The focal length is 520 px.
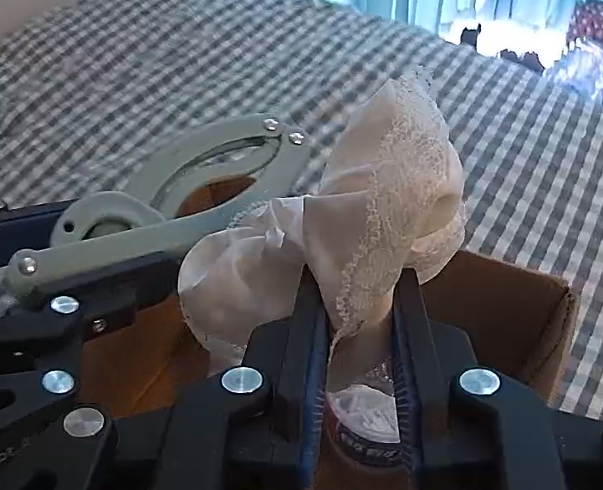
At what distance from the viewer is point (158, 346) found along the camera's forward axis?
0.30m

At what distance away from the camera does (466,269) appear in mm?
236

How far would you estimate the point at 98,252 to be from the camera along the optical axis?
154 millimetres

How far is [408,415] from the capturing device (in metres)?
0.08

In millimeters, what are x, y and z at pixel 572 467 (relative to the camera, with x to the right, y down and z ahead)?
(39, 36, 65)

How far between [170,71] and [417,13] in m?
1.30

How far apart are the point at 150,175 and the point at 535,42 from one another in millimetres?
2169

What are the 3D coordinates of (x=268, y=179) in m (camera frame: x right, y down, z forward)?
(-0.012, -0.023, 0.183)

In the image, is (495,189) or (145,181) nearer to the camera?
(145,181)

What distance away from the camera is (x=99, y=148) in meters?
0.45

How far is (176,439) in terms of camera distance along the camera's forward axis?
0.07 meters

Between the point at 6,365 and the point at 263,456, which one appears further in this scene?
the point at 6,365

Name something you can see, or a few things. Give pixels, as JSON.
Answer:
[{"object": "white lace cloth", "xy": [396, 190]}, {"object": "jar", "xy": [367, 424]}]

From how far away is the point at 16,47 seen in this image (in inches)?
21.44

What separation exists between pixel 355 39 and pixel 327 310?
50.4cm

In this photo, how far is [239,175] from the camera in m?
0.18

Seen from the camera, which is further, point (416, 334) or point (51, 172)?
point (51, 172)

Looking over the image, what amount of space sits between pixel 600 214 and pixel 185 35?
1.588ft
